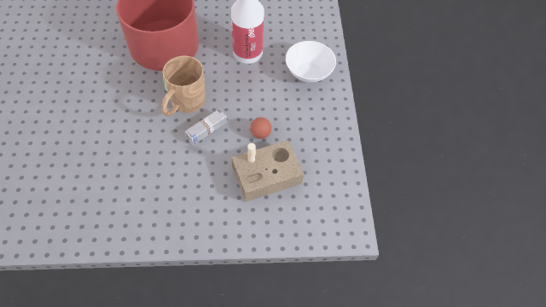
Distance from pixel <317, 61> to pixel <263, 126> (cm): 23 cm
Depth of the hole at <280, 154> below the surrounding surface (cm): 2 cm
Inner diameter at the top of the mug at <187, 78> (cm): 7 cm
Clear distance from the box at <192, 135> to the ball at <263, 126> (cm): 5 cm
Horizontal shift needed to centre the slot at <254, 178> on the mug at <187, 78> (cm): 25 cm
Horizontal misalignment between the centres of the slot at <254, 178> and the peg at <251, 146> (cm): 4 cm
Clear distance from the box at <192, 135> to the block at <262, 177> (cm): 9 cm
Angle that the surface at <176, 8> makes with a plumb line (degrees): 1 degree
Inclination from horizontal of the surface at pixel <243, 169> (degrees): 0 degrees
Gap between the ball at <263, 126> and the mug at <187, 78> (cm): 11 cm
